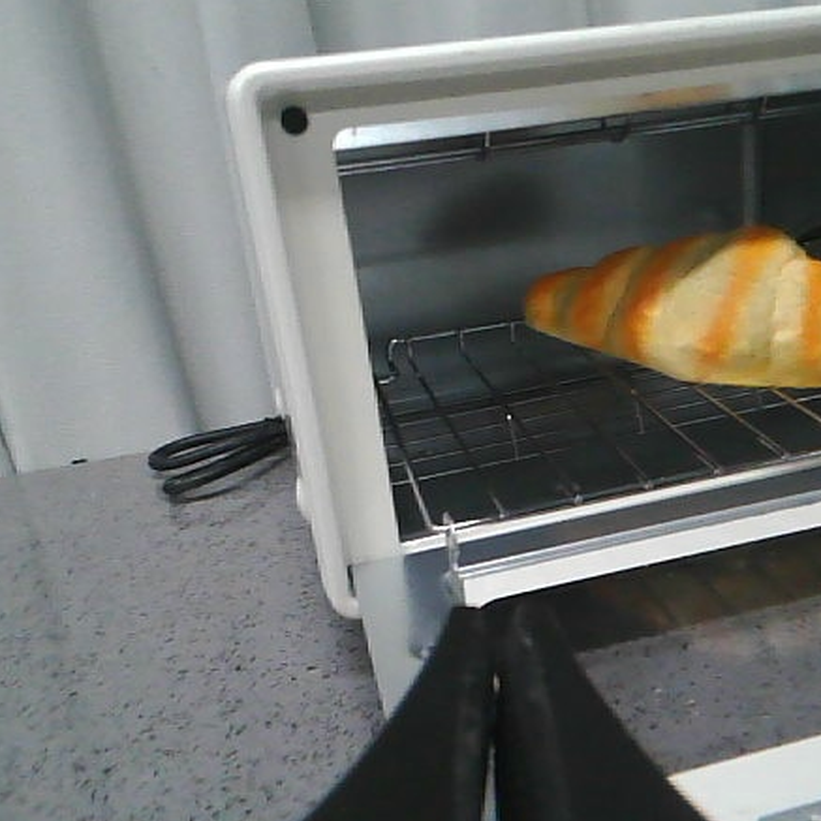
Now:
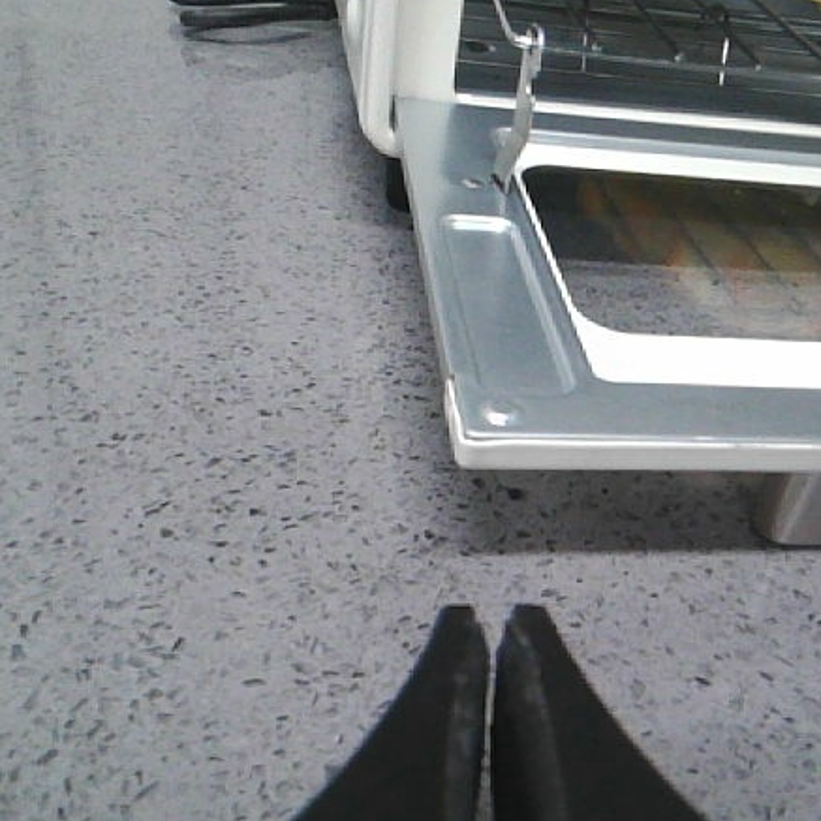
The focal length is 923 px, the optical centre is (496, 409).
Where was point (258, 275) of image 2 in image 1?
[259, 776]
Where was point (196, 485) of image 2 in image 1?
out of view
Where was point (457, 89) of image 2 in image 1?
[403, 539]
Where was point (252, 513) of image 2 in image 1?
out of view
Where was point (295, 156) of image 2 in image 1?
[280, 614]
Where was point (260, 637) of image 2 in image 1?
out of view
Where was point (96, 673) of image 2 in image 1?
out of view
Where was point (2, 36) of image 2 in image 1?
[10, 555]
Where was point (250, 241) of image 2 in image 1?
[249, 735]
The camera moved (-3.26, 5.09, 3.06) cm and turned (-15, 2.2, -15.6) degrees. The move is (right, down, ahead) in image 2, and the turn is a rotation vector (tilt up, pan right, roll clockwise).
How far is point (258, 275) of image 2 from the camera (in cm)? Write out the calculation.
In image 1: (259, 776)
Lens distortion: small
With the camera's turn undone = (259, 776) rotated by (15, -2.2, 15.6) degrees = (181, 446)
Parallax in y = 446 − 275 = 171 px
Pixels from centre = 446 − 409 = 37 px
Depth = (focal length × move down − pixels from centre × move ahead) ÷ parallax = (923 × 5.09 − 37 × 3.06) ÷ 171 = (4698.07 − 113.22) ÷ 171 = 4584.85 ÷ 171 = 26.8 cm
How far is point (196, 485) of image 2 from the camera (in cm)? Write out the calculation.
In image 1: out of view, so can't triangulate
Estimated depth ≈ 19.8 cm
